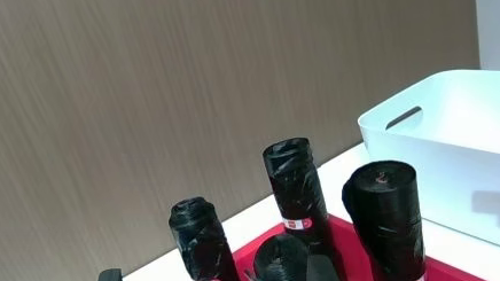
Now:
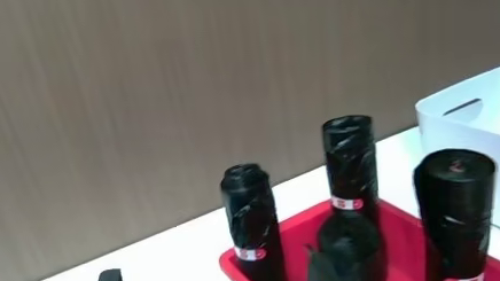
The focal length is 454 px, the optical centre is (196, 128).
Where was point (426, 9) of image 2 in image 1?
[361, 28]
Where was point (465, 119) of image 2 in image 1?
[407, 129]
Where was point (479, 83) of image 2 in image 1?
[417, 91]
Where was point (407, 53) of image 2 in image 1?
[350, 70]
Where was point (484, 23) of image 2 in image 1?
[419, 34]
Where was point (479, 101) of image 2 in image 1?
[420, 110]
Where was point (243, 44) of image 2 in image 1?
[189, 80]
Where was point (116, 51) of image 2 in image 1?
[64, 101]
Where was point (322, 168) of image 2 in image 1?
hidden
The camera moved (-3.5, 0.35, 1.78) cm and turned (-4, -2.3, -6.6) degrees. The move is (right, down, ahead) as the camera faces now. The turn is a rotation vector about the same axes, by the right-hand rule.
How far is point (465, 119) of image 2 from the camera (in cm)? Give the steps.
In image 1: (407, 129)
Lens distortion: small
Corrected for the turn = (407, 129) rotated by (4, 2.3, 6.6) degrees = (430, 123)
Disparity in x = 430 - 465 = -35 px
Pixels from centre = 430 - 196 = 234 px
Depth = (focal length * move right - pixels from centre * move ahead) / disparity = (454 * (-3.5) - 234 * 1.78) / (-35) = (-1589 - 416.52) / (-35) = -2005.52 / (-35) = 57.3 cm
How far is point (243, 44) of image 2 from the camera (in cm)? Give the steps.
In image 1: (189, 80)
Lens distortion: small
Corrected for the turn = (189, 80) rotated by (4, 2.3, 6.6) degrees = (215, 48)
Disparity in x = 215 - 243 = -28 px
Pixels from centre = 215 - 196 = 19 px
Depth = (focal length * move right - pixels from centre * move ahead) / disparity = (454 * (-3.5) - 19 * 1.78) / (-28) = (-1589 - 33.82) / (-28) = -1622.82 / (-28) = 58.0 cm
